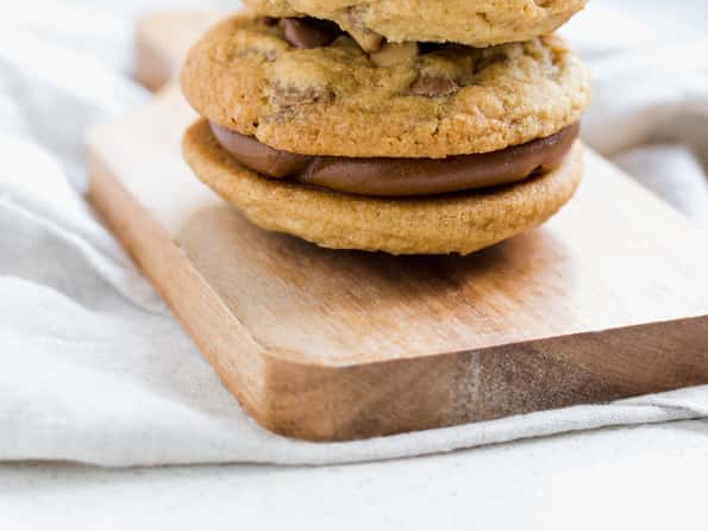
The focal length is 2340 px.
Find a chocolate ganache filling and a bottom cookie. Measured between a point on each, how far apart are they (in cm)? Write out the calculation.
Chocolate ganache filling: at (399, 168), depth ≈ 45.9 cm
Bottom cookie: at (382, 216), depth ≈ 46.0 cm
Offset across the image ≈ 1.0 cm
Depth offset = 46.0 - 45.9 = 0.1 cm
Straight-line distance = √(offset across the image² + depth offset²) = √(1.0² + 0.1²) = 1.0 cm
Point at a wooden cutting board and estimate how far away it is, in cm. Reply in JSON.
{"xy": [426, 310], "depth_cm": 46.1}
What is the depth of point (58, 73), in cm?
57.0
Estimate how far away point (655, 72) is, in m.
0.568
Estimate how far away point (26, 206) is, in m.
0.502
